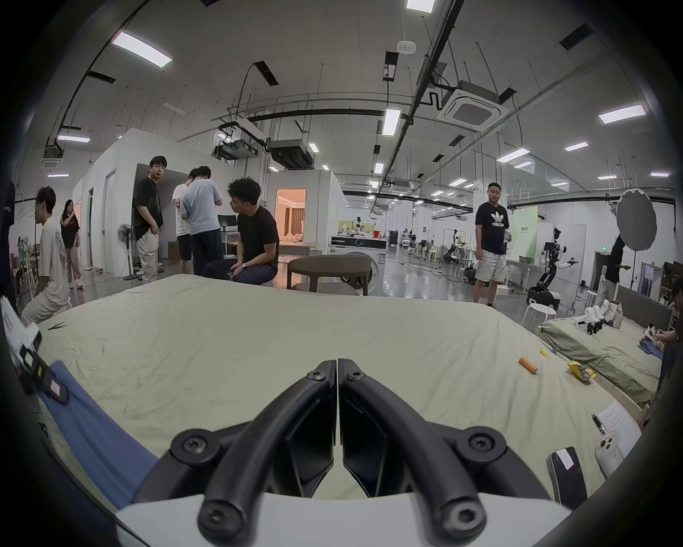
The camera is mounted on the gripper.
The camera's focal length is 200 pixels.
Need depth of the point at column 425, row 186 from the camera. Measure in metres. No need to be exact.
7.52 m, roughly.

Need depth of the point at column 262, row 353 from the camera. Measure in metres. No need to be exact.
0.48 m, roughly.

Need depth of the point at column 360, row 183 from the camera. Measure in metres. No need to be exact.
7.87 m, roughly.

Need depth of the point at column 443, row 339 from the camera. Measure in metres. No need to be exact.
0.60 m, roughly.

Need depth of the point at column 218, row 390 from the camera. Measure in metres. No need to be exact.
0.32 m, roughly.

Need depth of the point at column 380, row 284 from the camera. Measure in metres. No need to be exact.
2.14 m, roughly.

